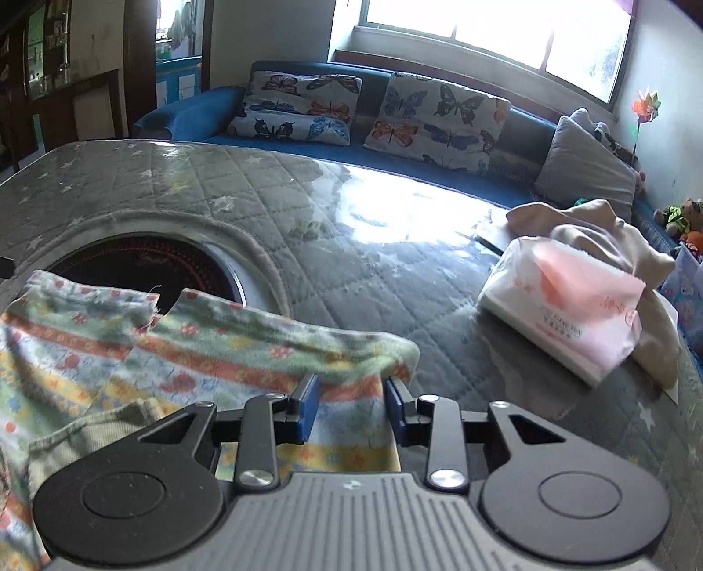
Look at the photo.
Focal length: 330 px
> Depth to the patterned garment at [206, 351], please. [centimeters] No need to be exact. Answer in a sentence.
It's 18 cm away.
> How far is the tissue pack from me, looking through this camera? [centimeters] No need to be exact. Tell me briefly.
19 cm, roughly.
